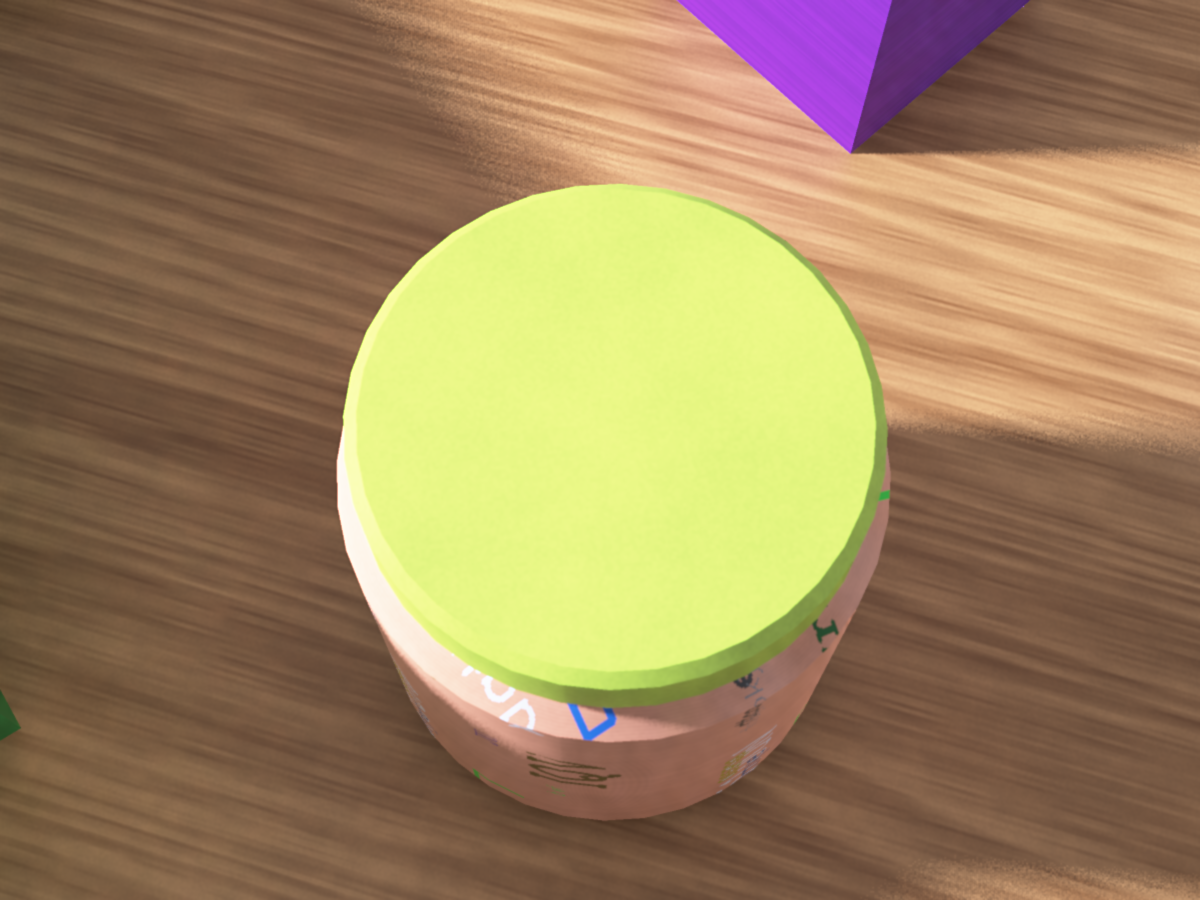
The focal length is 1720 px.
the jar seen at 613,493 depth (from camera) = 23.8 cm
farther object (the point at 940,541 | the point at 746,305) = the point at 940,541
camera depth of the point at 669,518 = 23.6 cm
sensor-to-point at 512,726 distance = 24.8 cm
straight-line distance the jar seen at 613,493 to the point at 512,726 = 3.8 cm
